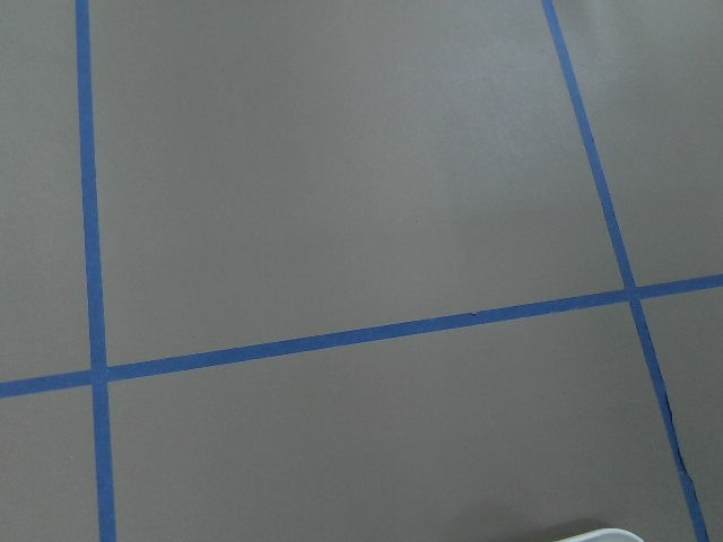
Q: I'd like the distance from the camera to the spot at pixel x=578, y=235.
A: 42.5cm.
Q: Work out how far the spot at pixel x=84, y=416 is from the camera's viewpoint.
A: 34.6cm.
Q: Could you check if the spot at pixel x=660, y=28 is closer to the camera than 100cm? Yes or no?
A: Yes.
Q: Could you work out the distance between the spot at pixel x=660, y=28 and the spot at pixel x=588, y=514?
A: 43.4cm.
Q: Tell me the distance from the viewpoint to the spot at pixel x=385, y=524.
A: 35.4cm.
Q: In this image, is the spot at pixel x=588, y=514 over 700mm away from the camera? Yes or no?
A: No.
